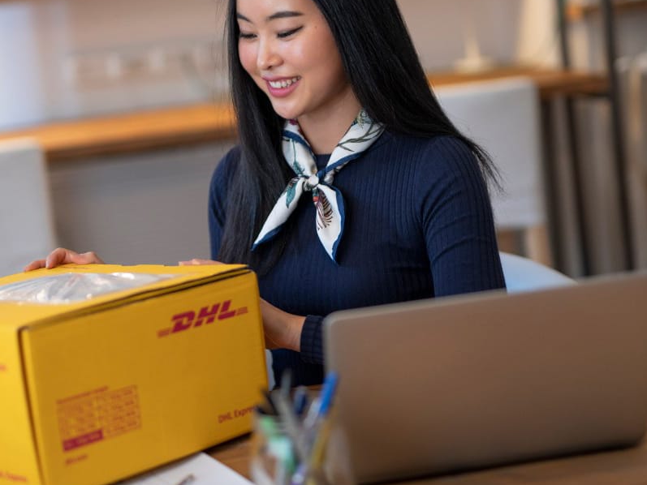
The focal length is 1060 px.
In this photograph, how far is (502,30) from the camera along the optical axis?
3728 millimetres

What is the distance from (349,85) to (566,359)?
694 millimetres

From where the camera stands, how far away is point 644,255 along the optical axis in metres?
3.62

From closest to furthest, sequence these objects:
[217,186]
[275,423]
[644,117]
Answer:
[275,423], [217,186], [644,117]

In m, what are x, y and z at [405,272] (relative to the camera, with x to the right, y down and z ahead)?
(0.11, 0.04, 1.50)

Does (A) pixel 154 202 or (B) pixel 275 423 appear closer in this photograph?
(B) pixel 275 423

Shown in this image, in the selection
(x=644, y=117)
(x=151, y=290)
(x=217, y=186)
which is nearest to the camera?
(x=151, y=290)

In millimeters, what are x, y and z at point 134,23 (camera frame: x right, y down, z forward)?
(-633, -733, 3516)

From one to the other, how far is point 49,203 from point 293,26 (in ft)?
4.67

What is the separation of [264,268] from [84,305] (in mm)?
593

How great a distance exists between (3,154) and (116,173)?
3.31 feet

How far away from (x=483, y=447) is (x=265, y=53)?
0.72 metres

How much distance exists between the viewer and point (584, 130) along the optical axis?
12.1ft

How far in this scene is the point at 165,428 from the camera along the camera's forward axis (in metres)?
1.06

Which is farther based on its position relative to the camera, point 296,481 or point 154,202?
point 154,202

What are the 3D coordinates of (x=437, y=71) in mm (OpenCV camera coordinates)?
(394, -593, 3699)

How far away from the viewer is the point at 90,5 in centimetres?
348

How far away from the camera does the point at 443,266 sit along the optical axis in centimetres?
141

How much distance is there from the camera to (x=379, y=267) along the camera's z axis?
4.91 feet

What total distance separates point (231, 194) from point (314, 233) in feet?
0.61

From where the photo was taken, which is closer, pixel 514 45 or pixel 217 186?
pixel 217 186

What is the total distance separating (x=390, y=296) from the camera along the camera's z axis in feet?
4.93

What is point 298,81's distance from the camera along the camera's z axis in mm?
1506
